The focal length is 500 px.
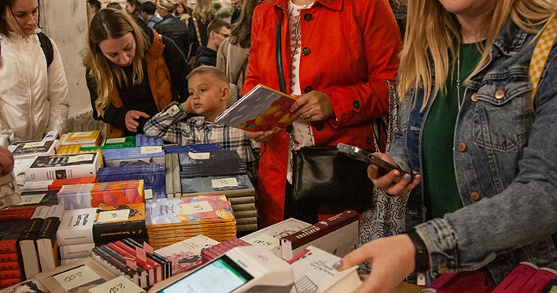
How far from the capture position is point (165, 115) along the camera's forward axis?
3187 mm

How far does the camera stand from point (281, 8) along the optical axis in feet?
7.81

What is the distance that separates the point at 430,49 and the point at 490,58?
0.24m

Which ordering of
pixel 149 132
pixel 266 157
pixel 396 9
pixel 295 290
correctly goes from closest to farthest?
pixel 295 290 → pixel 266 157 → pixel 149 132 → pixel 396 9

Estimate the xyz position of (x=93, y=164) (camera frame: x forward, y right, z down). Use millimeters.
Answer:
(2213, -826, 79)

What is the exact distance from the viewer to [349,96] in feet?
7.19

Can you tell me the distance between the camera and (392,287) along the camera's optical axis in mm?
1082

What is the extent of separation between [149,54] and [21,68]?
2.85 ft

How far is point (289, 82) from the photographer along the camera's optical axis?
2.35m

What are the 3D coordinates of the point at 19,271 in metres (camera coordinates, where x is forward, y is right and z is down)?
(1.48, -0.77, 0.37)

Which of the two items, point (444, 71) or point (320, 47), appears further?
point (320, 47)

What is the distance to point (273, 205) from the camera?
8.13 ft

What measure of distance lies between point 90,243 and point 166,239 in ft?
0.82

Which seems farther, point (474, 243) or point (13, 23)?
point (13, 23)

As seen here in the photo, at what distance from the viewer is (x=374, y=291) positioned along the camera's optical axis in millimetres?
1035

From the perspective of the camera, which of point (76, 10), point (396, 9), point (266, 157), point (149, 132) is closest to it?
point (266, 157)

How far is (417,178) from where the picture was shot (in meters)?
1.49

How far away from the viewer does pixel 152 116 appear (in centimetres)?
348

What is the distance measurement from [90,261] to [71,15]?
4.42 metres

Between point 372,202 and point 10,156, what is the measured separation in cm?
135

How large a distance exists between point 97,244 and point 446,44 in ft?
4.14

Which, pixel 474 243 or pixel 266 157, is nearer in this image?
pixel 474 243

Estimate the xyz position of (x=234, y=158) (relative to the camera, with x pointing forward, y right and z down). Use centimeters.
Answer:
(243, -21, 6)
